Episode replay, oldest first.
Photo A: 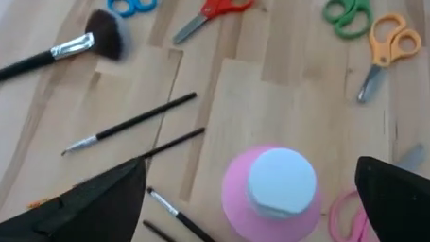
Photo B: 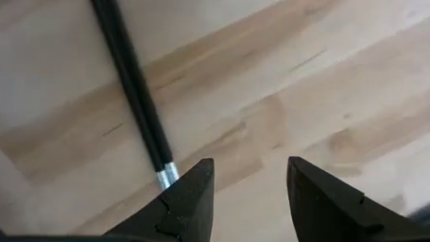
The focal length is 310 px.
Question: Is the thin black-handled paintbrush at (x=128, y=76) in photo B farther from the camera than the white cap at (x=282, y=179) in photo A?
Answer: Yes

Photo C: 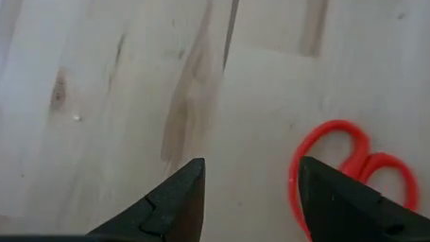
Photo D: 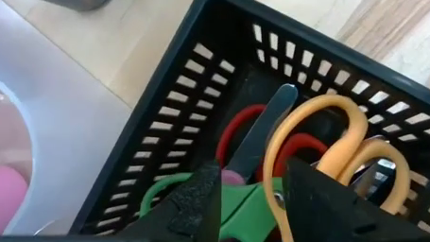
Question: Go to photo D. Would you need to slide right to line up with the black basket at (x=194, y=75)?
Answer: No

